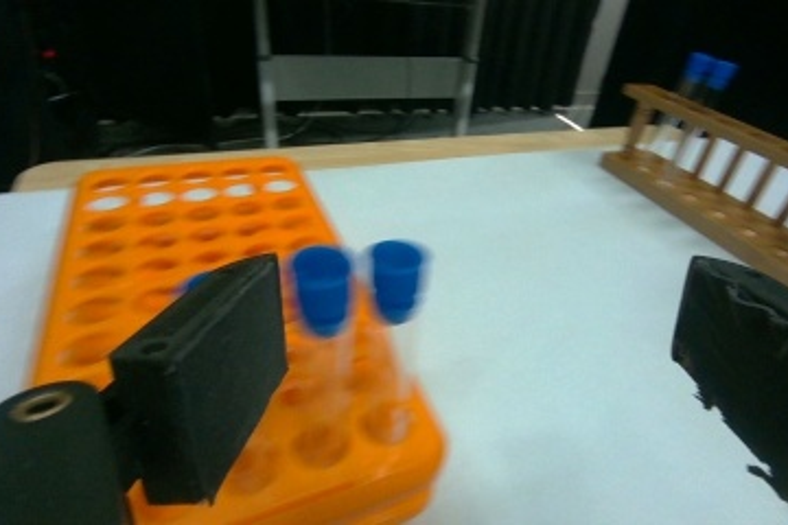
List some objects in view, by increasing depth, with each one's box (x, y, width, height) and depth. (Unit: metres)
tube with blue cap: [291, 245, 61, 223], 0.111 m
tube with blue cap: [366, 241, 61, 203], 0.126 m
tube with blue cap: [665, 59, 73, 118], 0.394 m
tube with blue cap: [646, 52, 70, 110], 0.414 m

